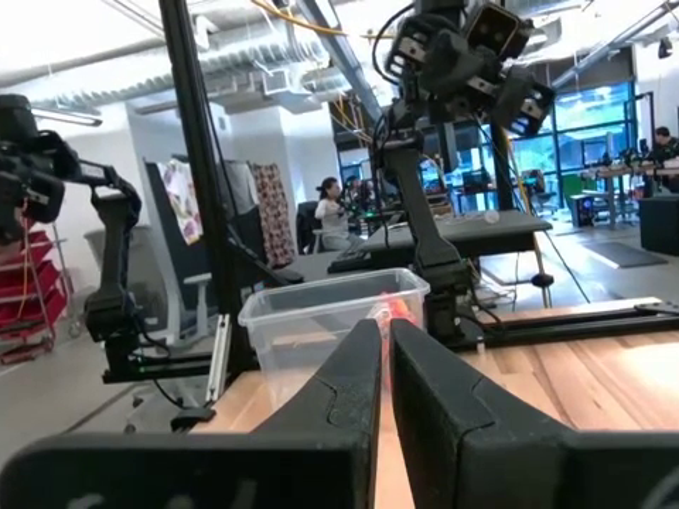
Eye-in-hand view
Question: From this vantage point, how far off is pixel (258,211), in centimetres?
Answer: 606.2 cm or so.

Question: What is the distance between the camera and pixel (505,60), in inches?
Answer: 21.2 in from the camera.

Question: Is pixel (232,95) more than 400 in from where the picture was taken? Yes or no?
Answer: No

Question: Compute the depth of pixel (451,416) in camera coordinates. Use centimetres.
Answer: 6.2 cm, roughly.

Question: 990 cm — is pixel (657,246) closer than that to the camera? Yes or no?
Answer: Yes

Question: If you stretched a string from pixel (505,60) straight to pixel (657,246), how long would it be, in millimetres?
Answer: About 5182 mm apart.

